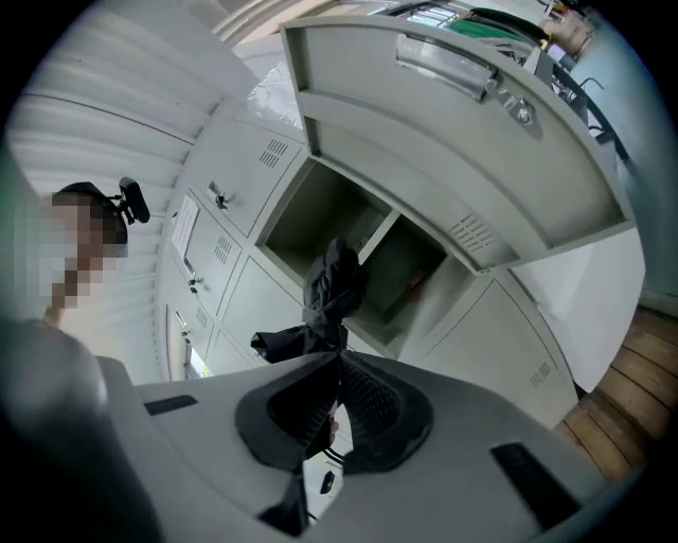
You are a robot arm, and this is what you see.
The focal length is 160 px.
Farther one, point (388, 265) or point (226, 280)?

point (388, 265)

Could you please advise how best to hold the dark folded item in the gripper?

Grip it firmly around its bundled middle.

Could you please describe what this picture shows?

A wide-angle view from a gripper shows it holding a bundled black fabric item in front of a bank of pale metal lockers, one of them open, with a person wearing a head-mounted device off to the left.

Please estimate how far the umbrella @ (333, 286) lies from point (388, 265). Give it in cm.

51.6

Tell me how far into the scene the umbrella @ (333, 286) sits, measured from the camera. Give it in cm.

20.4

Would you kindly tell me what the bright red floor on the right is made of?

The floor is brown, and looks like wooden planks.

